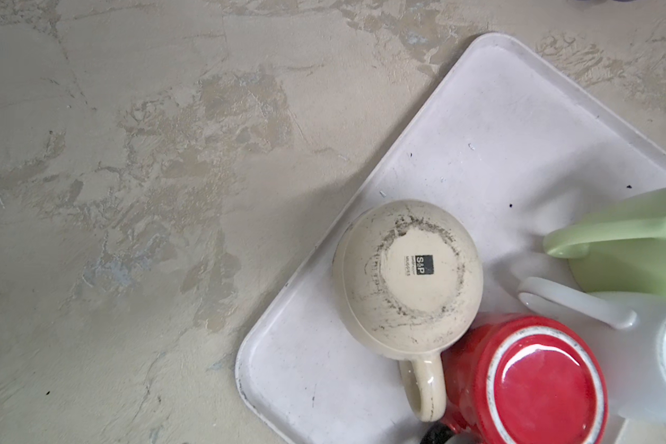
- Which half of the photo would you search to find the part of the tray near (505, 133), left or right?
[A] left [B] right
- [B]
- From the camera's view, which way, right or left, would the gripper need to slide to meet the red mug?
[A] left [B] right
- [B]
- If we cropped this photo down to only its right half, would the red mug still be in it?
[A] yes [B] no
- [A]
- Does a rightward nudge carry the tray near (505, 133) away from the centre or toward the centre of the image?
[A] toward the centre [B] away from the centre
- [B]
